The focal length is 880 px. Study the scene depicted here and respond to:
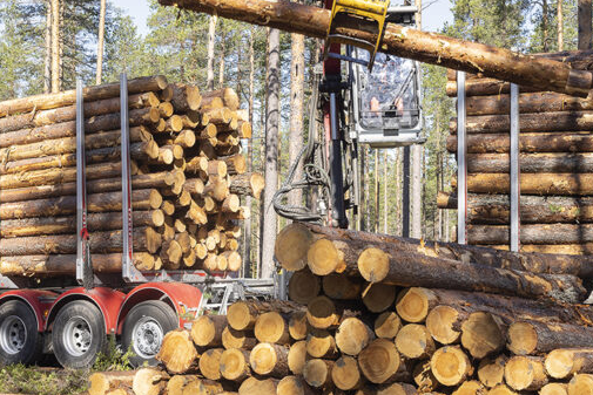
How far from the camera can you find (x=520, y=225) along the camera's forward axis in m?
9.70

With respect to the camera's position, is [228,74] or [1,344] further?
[228,74]

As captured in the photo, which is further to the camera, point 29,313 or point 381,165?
point 381,165

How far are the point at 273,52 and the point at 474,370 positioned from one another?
1662cm

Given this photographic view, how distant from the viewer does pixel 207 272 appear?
13783 mm

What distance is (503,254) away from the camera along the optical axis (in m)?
8.50

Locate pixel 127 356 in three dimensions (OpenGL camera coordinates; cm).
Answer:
(-218, -206, -1168)

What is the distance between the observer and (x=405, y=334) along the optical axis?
643 centimetres

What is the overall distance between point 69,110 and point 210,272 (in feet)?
10.7

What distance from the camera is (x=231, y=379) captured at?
6978 millimetres

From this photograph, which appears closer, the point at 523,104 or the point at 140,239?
the point at 523,104

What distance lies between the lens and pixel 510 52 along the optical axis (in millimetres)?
6846

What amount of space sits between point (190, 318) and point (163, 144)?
104 inches

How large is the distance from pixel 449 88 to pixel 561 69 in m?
3.35

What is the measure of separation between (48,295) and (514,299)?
7.65m

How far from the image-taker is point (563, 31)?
3469 centimetres

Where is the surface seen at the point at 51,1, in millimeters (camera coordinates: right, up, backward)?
(-8757, 7035, -31592)

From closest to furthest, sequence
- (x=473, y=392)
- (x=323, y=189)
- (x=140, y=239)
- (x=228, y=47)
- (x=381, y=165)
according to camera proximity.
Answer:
(x=473, y=392), (x=323, y=189), (x=140, y=239), (x=228, y=47), (x=381, y=165)

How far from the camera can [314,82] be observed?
922 cm

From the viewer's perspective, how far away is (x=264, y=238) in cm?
2227

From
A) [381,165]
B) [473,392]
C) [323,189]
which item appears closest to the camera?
[473,392]

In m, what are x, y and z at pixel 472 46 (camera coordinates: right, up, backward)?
(1.34, 1.15, -6.54)

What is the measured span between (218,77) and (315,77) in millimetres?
34386
